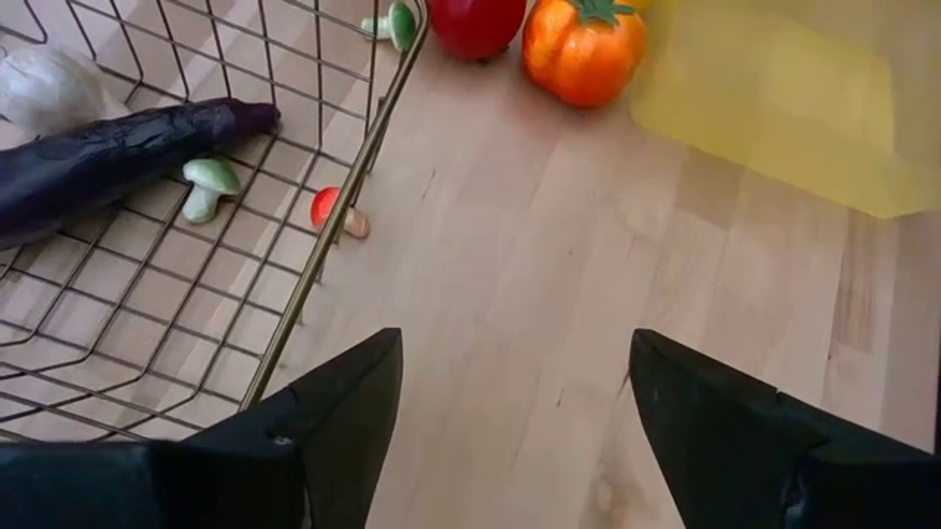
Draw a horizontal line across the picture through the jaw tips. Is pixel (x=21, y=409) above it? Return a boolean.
False.

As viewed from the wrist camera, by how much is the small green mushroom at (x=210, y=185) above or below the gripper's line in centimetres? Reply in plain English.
Viewed through the wrist-mounted camera, the small green mushroom at (x=210, y=185) is displaced vertically from the gripper's boresight by 1.0 centimetres up.

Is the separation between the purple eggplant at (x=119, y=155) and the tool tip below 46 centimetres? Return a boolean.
True

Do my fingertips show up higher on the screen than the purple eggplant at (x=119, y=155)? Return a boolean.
False.

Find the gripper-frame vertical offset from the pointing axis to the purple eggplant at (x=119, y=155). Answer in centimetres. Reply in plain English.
The TCP, moving up or down in the end effector's frame to center on the purple eggplant at (x=119, y=155), needs to go 2.8 centimetres up.

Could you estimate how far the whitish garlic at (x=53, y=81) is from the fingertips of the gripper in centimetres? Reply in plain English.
The separation between the fingertips and the whitish garlic at (x=53, y=81) measures 28.2 centimetres.

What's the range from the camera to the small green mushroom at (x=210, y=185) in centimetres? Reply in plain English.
Looking through the camera, the small green mushroom at (x=210, y=185) is about 26.1 centimetres away.

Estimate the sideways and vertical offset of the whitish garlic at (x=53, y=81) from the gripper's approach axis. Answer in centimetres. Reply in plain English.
To center the whitish garlic at (x=53, y=81) on the tool axis, the gripper moves 22.4 centimetres left and 6.3 centimetres up.

